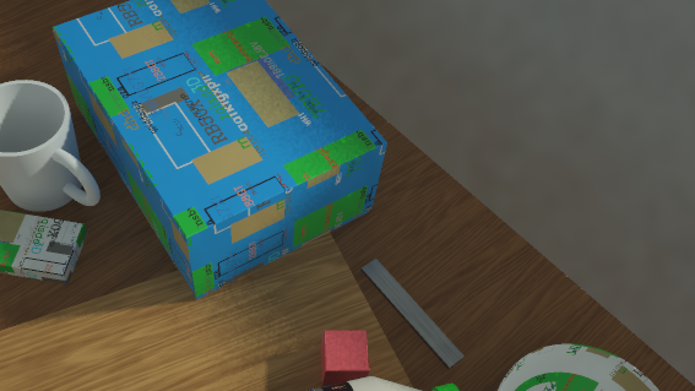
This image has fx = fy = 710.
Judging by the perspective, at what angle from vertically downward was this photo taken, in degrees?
36 degrees
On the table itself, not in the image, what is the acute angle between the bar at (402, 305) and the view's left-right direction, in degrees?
51 degrees
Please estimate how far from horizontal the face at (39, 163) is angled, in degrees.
86 degrees
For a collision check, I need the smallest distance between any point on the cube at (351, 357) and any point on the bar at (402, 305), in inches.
1.7 in
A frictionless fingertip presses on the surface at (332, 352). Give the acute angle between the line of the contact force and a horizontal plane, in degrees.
90 degrees
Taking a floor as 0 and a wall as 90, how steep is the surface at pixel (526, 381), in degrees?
56 degrees
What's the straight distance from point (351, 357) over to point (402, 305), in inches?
3.1 in
